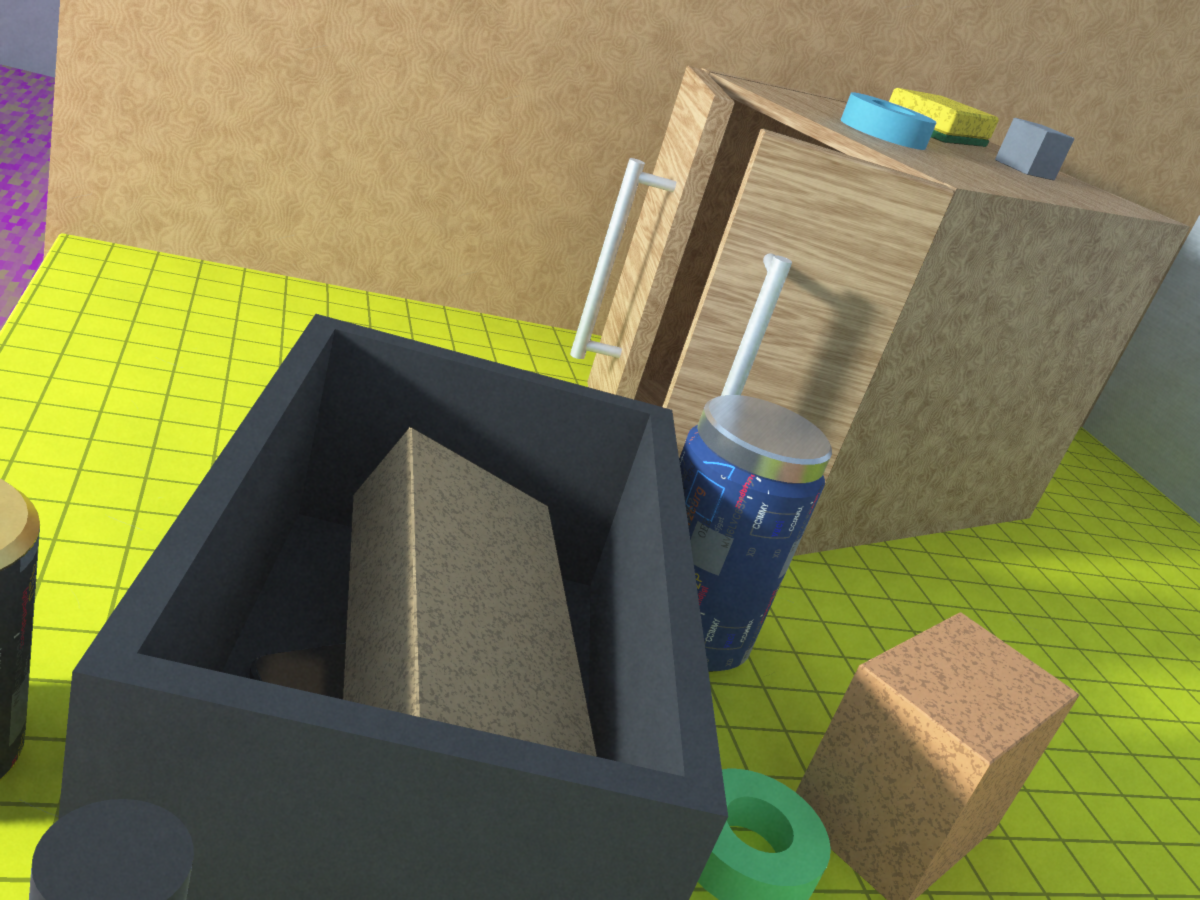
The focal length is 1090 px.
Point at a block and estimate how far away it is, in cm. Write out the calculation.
Position in the image: (1034, 149)
Endpoints: (1005, 136), (1062, 161)
Size in pixels = √((1062 − 1005)² + (161 − 136)²) = 62 px
True size ≈ 4.6 cm
Distance = focal length × true size ÷ size in pixels = 1090 × 4.6 ÷ 62 = 80.9 cm
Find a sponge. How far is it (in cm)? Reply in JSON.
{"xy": [949, 117], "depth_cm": 83.0}
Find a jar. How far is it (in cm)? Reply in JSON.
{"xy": [746, 513], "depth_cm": 55.2}
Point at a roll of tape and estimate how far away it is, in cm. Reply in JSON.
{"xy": [780, 830], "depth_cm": 49.9}
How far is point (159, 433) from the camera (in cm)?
65.8
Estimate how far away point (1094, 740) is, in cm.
66.1
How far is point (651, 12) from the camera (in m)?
0.884
